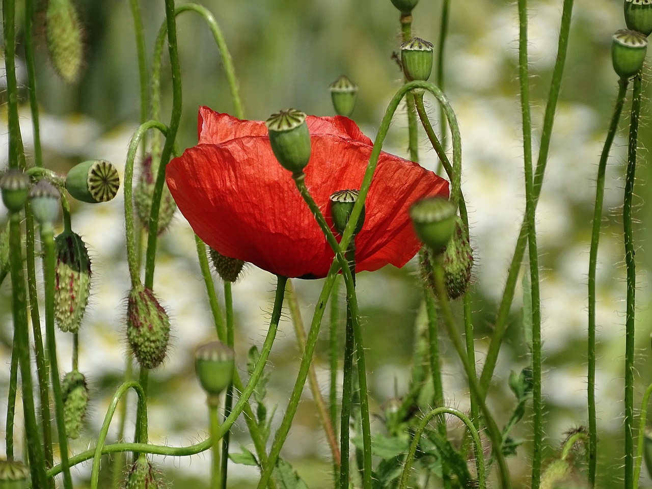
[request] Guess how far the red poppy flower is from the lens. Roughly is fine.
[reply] 0.30 metres.
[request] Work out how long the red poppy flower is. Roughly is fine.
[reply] 0.07 metres.
